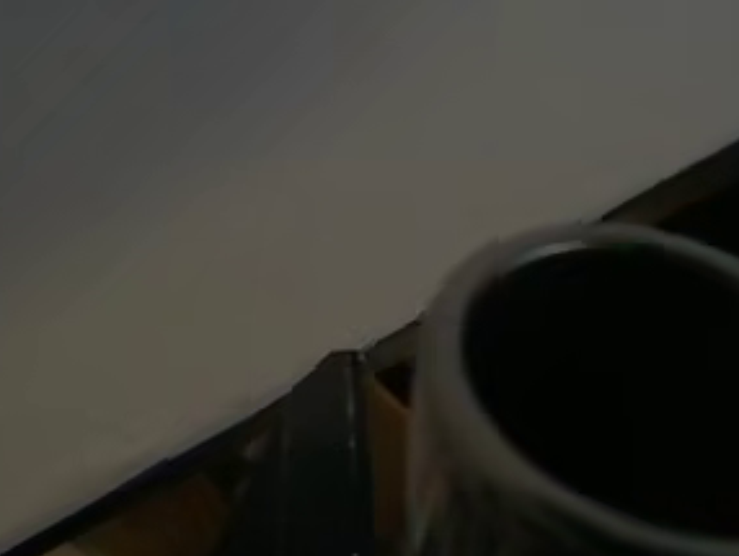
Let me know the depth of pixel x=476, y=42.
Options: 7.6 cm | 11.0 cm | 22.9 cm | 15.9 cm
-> 22.9 cm
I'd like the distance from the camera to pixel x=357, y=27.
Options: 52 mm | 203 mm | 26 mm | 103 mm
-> 203 mm
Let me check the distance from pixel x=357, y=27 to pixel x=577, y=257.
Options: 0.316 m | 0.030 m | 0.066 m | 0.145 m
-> 0.145 m
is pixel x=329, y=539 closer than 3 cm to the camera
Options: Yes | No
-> No
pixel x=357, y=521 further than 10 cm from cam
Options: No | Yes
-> No
